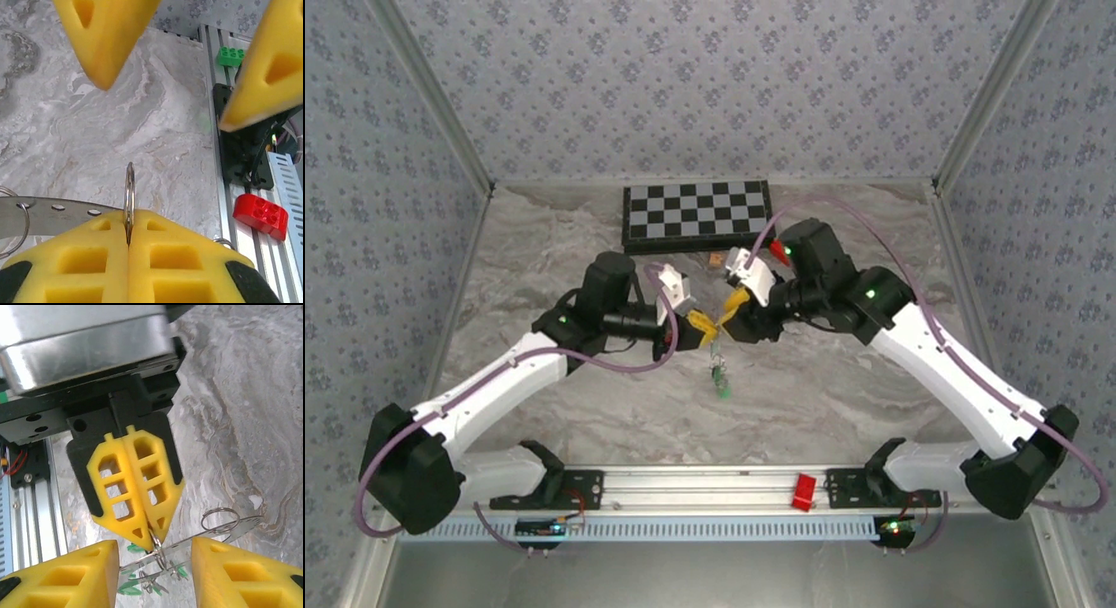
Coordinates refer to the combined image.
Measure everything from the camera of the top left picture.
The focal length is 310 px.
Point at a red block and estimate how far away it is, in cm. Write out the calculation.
Pixel: (259, 214)
Edges: (255, 229), (269, 200)
Span in pixels = sqrt((269 - 255)^2 + (229 - 200)^2) = 32 px
Real span: about 3.8 cm
Depth = focal length * real span / span in pixels = 310 * 3.8 / 32 = 36.8 cm
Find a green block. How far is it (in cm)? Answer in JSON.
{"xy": [230, 55], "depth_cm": 59.5}
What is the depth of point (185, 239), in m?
0.072
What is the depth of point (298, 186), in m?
0.431
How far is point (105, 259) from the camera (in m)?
0.068
